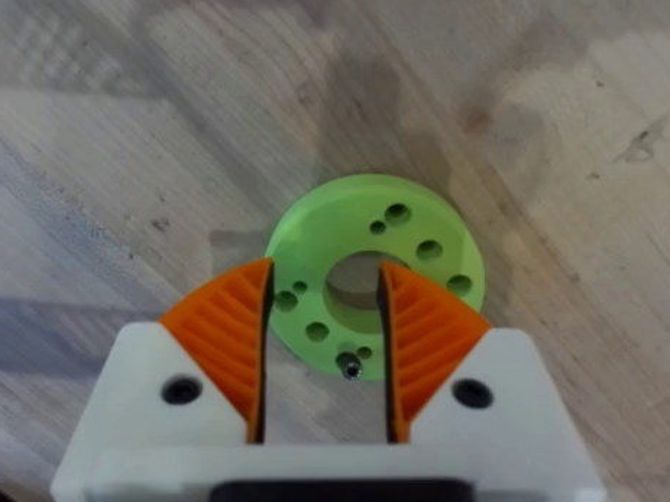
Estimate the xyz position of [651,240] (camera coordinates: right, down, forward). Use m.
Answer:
(0.126, -0.004, 0.217)

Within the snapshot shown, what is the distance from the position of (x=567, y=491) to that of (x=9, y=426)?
0.918 ft

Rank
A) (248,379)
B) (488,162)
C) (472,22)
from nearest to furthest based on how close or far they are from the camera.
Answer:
(248,379) < (472,22) < (488,162)

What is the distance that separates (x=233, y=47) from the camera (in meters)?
0.187

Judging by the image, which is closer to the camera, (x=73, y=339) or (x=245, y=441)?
(x=245, y=441)

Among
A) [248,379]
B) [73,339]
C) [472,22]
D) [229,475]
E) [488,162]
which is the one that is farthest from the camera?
[73,339]

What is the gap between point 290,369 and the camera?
0.250 m

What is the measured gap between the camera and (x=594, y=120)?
0.196 meters

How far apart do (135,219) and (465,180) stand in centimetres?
13.5

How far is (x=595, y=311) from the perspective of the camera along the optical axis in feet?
0.763

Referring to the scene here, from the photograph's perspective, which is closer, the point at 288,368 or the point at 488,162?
the point at 488,162

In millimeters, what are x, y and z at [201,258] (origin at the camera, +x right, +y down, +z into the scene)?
(-57, 3, 225)

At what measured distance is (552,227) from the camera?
216mm

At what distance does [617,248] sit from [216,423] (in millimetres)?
180

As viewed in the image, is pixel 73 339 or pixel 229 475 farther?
pixel 73 339

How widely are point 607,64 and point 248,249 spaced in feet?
0.494

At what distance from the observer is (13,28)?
0.185 metres

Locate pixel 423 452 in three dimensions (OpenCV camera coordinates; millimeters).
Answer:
(17, 38, 101)

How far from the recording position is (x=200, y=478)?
0.314ft

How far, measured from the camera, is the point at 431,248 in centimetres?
21.3

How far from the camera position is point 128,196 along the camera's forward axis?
0.213m

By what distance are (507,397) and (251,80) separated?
0.138 metres

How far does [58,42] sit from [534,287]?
210 millimetres
